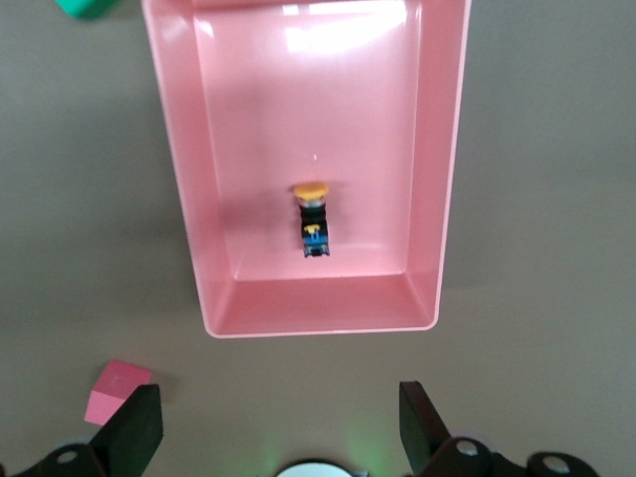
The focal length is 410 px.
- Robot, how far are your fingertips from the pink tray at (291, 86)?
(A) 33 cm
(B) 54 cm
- A
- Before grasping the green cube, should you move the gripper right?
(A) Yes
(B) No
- B
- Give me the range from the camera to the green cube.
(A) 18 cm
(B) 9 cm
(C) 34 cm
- C
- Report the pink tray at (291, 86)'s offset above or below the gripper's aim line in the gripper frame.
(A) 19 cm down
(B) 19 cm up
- B
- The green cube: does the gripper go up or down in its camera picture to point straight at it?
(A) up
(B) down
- A
